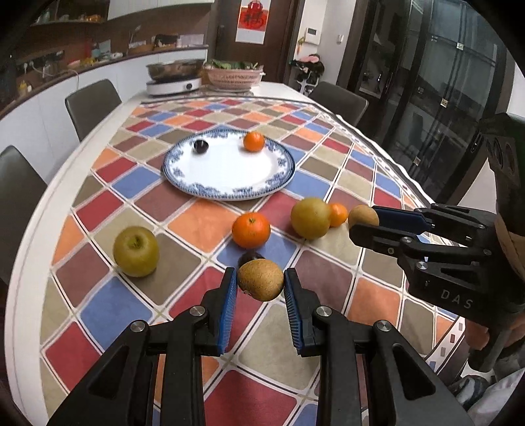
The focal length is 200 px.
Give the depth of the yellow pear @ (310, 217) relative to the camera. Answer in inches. around 8 inches
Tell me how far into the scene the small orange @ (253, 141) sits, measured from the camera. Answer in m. around 0.34 meters
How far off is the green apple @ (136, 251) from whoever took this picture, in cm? around 15 centimeters
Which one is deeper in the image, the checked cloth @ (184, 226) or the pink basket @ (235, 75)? the pink basket
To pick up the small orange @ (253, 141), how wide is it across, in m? around 0.04 meters
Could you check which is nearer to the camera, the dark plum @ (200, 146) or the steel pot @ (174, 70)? the dark plum
